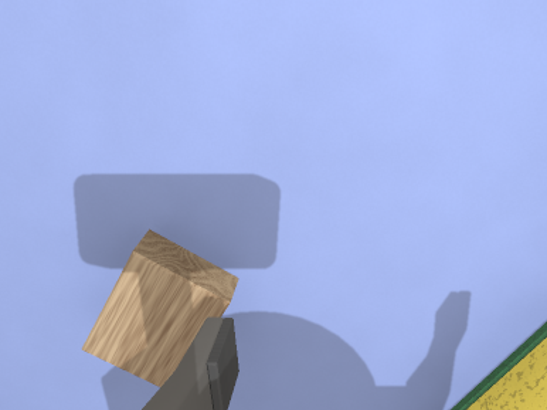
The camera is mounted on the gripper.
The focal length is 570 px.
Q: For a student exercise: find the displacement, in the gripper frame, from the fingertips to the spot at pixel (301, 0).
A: 0.028 m left / 0.078 m up / 0.062 m forward.
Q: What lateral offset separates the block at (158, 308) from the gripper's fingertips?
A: 0.077 m left.
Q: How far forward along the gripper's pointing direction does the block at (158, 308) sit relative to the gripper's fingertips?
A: 0.044 m.
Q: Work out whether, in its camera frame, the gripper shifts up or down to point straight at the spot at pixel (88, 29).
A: Up.
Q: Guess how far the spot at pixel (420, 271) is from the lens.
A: 0.206 m.
